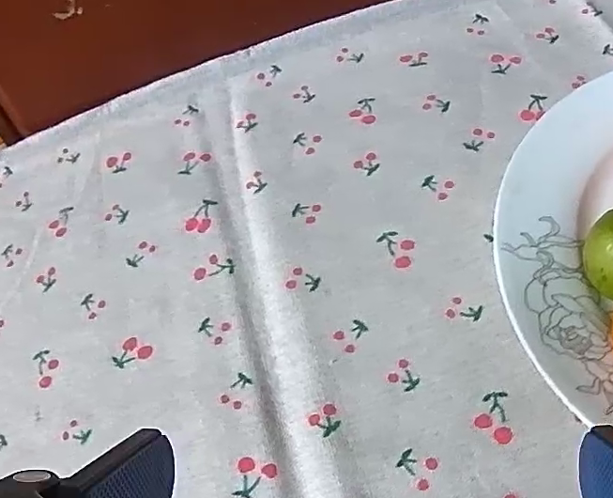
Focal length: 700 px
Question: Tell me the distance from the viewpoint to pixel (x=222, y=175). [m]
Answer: Estimated at 0.315m.

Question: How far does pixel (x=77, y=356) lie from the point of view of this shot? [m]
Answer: 0.276m from the camera.

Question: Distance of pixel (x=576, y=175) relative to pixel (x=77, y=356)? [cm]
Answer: I'd say 21.2cm.

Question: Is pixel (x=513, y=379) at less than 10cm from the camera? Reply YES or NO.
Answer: NO

